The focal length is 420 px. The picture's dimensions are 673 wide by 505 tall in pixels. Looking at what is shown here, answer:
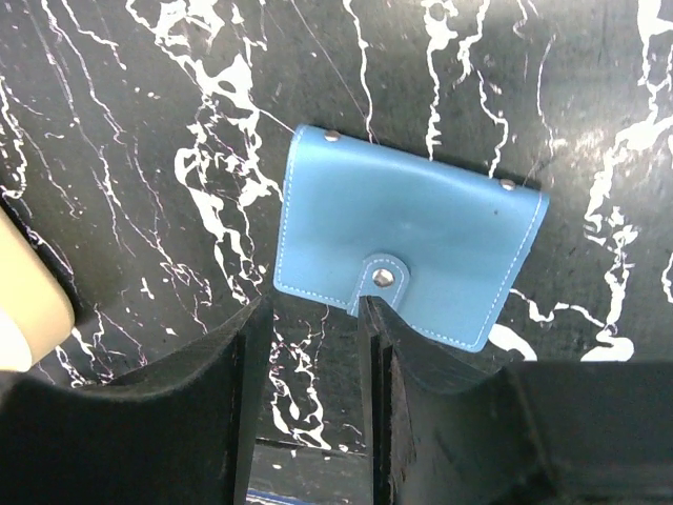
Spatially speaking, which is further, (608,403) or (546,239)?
(546,239)

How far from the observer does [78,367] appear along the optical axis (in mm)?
342

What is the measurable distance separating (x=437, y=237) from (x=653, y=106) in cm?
8.5

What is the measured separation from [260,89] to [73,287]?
21.2cm

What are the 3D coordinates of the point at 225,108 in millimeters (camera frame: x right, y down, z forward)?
(-52, -68, 190)

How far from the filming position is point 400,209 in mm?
167

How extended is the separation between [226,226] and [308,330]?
7.5 cm

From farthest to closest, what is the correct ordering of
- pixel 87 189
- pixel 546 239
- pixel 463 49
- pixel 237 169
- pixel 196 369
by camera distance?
pixel 87 189
pixel 237 169
pixel 546 239
pixel 463 49
pixel 196 369

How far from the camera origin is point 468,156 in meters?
0.167

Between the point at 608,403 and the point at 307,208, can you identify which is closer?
the point at 608,403

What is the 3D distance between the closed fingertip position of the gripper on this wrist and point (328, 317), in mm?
83

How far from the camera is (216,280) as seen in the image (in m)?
0.244

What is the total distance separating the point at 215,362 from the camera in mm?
84

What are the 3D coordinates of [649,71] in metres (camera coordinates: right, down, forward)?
(0.104, -0.062, 0.137)

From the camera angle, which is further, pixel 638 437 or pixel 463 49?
pixel 463 49

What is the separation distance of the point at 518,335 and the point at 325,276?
0.321ft

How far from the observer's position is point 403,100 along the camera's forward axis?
16.5cm

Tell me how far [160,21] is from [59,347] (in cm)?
28.0

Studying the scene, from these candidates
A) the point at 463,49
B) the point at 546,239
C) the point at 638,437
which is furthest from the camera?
the point at 546,239

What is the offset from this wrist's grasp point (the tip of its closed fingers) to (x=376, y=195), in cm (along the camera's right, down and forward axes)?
(2.4, -4.1, 1.8)

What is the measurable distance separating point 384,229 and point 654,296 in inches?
4.56

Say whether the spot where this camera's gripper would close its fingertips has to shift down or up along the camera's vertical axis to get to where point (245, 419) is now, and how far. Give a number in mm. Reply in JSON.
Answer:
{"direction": "down", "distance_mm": 24}

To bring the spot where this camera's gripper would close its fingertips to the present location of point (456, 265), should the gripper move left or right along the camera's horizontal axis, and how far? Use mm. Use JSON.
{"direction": "right", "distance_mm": 59}

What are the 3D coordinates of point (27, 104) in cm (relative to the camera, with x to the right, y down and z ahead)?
(-17.0, -8.3, 22.5)

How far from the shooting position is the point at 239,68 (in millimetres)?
180

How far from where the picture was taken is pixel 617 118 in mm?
145

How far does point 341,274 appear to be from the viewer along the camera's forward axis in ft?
0.630
